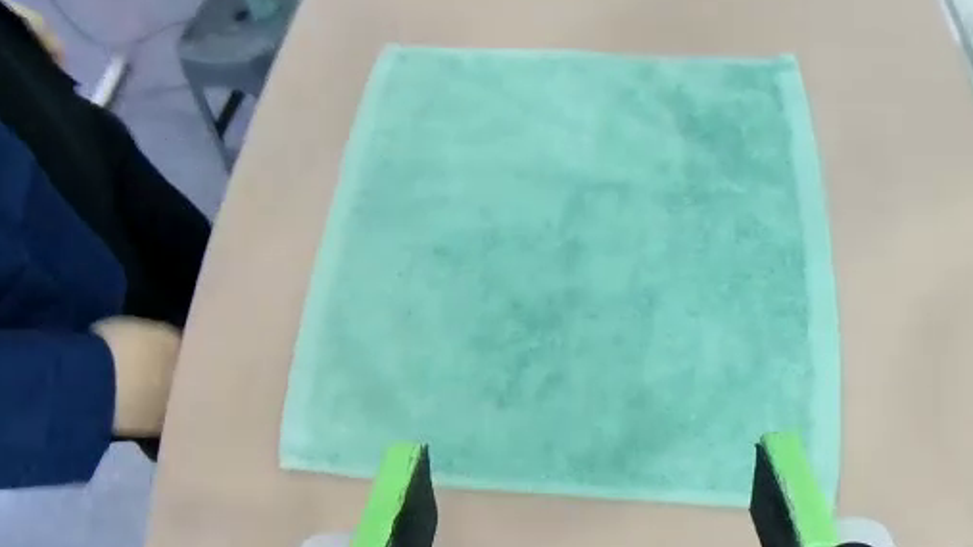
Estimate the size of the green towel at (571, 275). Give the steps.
Physical size ≈ 34.7 cm
Edge pixels: (316, 269), (832, 283)
Size in pixels = sqrt((832 - 316)^2 + (283 - 269)^2) = 516 px
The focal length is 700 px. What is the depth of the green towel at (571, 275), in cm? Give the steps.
Distance = focal length * physical size / size in pixels = 700 * 34.7 / 516 = 47.1 cm
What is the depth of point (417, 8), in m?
0.563
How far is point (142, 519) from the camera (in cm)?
120.2
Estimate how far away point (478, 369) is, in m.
0.420
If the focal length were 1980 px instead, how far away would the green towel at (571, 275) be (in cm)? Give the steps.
Distance = focal length * physical size / size in pixels = 1980 * 34.7 / 516 = 133.2 cm
